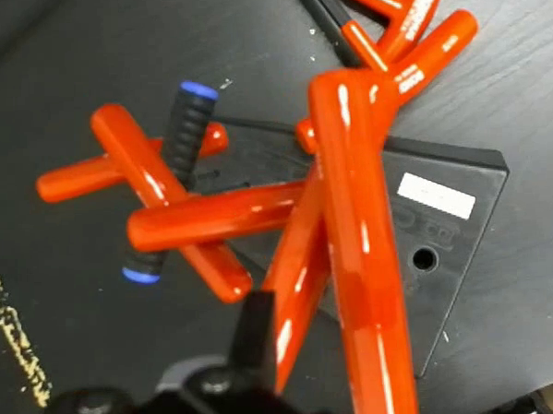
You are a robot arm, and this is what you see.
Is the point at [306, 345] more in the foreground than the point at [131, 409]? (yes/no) no
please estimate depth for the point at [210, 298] 17.3 inches
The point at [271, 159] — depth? 16.6 inches
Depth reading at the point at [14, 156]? 17.5 inches
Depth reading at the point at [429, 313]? 15.2 inches
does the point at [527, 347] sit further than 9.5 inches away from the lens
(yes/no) yes
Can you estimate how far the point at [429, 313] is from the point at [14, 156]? 10.9 inches
